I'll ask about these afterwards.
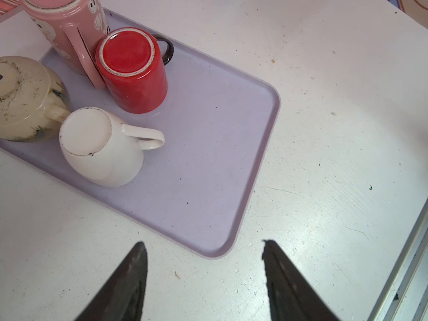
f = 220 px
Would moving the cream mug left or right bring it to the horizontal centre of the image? right
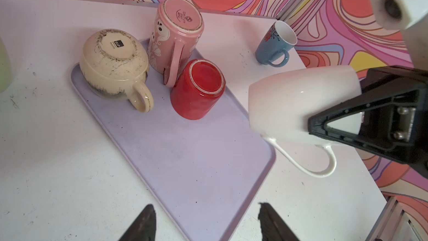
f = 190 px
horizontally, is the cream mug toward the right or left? left
